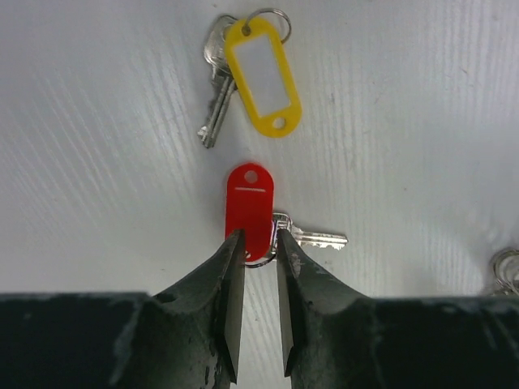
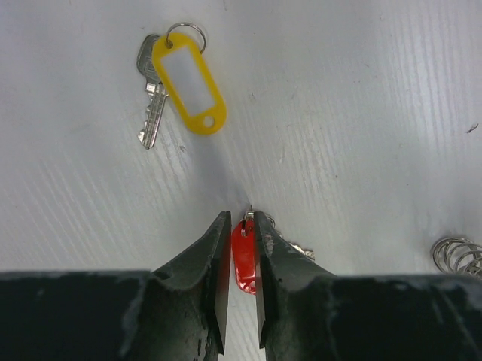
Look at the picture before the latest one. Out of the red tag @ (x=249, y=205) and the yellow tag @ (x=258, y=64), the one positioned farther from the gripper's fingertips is the yellow tag.
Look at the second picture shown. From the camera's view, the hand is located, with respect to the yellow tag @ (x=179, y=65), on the right.
